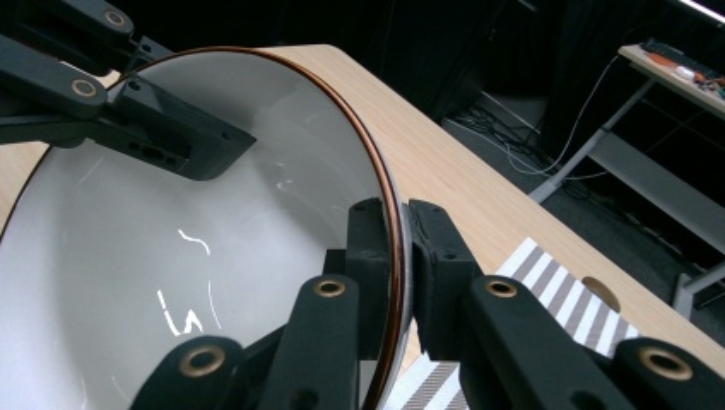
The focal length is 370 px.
Q: Out of the point at [498, 303] and the point at [322, 175], which is closer in?
A: point at [498, 303]
Q: Out of the point at [264, 279] and the point at [508, 270], which is closer in?
A: point at [264, 279]
Q: Out of the point at [166, 137] and the point at [65, 272], which is closer in?
A: point at [166, 137]
Q: Tell me the distance between the camera and the point at [366, 240]. I need it in centimetres.
A: 7.8
